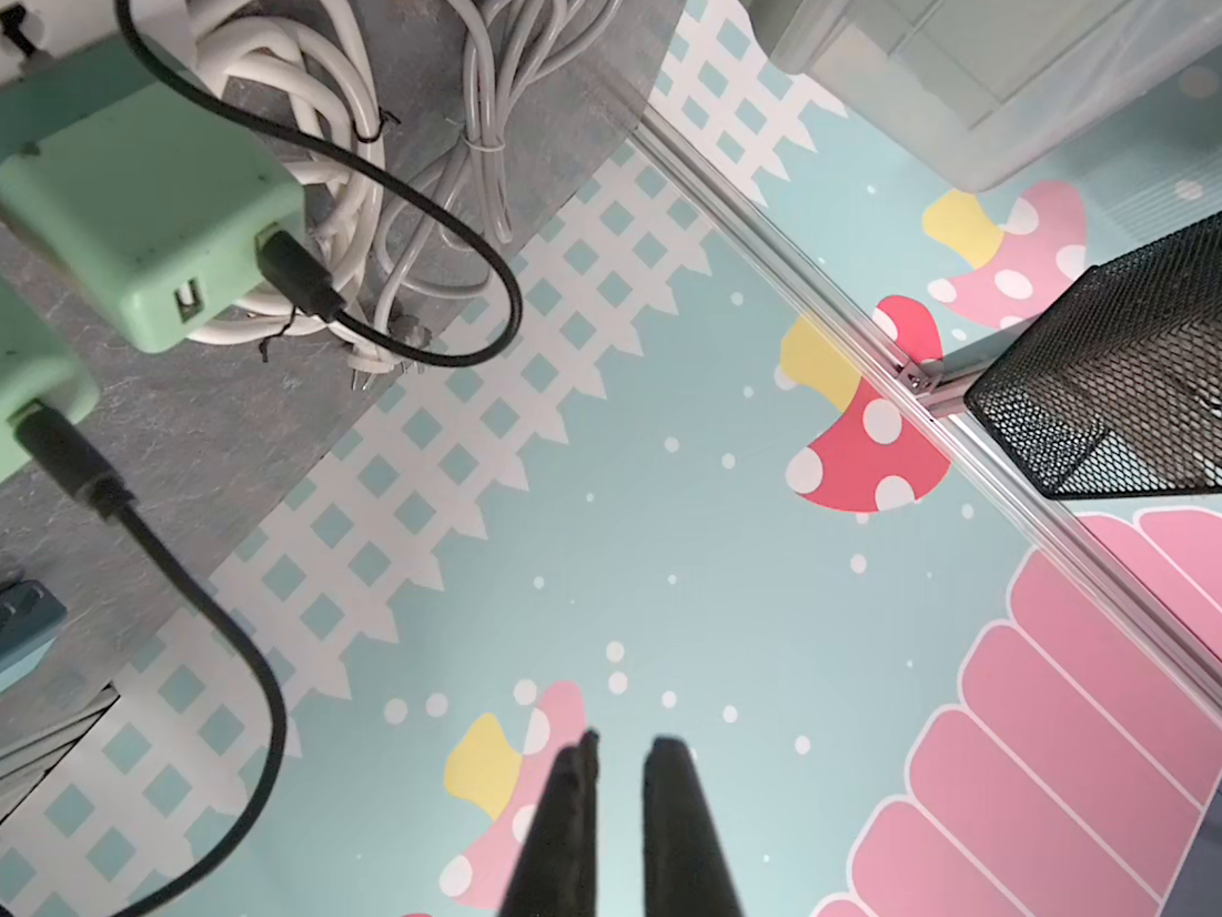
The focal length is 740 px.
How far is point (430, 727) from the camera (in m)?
0.70
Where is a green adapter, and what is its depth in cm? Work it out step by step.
Location: (123, 179)
Edges: (49, 257), (195, 106)
Span in pixels = √((195 − 49)² + (257 − 106)²) = 210 px
Actual span ≈ 3.7 cm
Distance from the camera = focal length × actual span ÷ span in pixels = 740 × 3.7 ÷ 210 = 13.0 cm
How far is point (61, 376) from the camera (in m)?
0.13
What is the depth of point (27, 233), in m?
0.13
